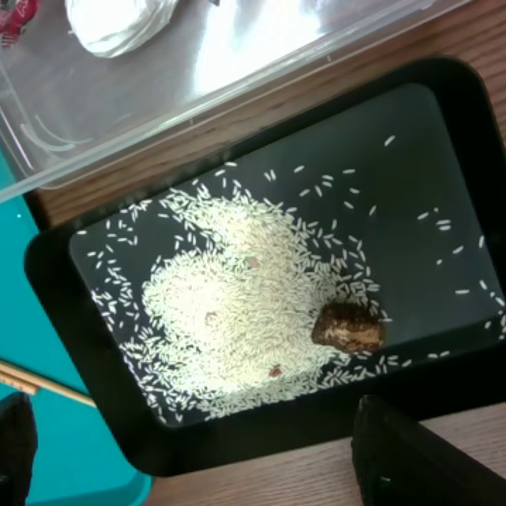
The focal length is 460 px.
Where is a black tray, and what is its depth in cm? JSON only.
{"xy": [423, 105], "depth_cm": 24.7}
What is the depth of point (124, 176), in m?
0.301
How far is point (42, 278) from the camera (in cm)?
30.1
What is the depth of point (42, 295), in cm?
29.9
